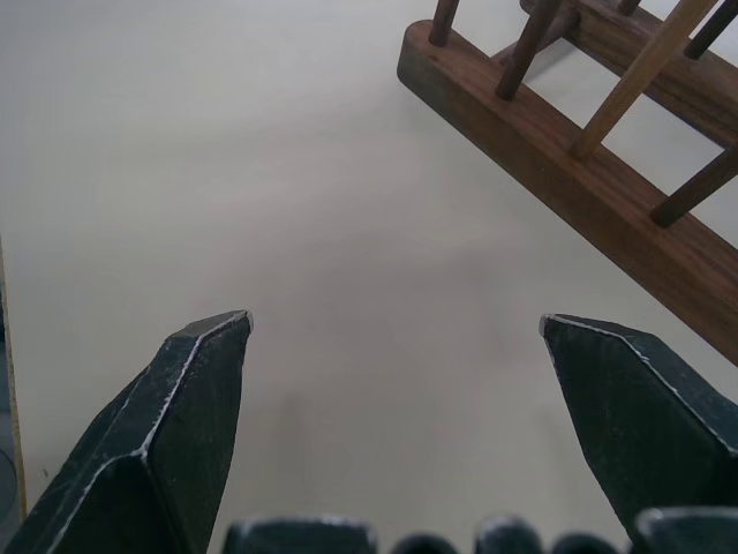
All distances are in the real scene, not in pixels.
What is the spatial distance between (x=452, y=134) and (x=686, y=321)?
111mm

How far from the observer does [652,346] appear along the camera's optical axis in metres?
0.072

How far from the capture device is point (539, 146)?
17.2 centimetres

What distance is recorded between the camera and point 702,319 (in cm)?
15.8

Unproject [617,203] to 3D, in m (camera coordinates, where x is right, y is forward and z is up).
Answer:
(0.092, 0.165, 0.027)

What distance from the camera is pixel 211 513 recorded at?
7.2 cm

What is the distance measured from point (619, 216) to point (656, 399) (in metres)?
0.115

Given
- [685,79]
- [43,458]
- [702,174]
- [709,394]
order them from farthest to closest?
[685,79]
[702,174]
[43,458]
[709,394]

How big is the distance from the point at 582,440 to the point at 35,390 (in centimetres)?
13.2

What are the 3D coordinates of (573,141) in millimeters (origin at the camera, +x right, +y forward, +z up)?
(81, 175, 52)

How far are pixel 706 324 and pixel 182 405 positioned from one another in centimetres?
17.3

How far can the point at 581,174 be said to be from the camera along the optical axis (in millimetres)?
168

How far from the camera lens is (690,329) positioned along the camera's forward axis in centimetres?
16.1

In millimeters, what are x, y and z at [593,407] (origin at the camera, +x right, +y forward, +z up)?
(42, 83, -24)

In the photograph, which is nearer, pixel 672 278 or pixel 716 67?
pixel 672 278

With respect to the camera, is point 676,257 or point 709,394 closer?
point 709,394

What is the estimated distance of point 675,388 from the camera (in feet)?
0.208

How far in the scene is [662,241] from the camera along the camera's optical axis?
161mm

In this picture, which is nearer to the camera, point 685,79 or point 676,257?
point 676,257

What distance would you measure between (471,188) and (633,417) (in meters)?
0.118

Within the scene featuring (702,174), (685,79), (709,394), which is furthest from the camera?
(685,79)

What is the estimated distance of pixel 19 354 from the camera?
0.402ft

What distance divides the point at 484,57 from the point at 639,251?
0.100 meters
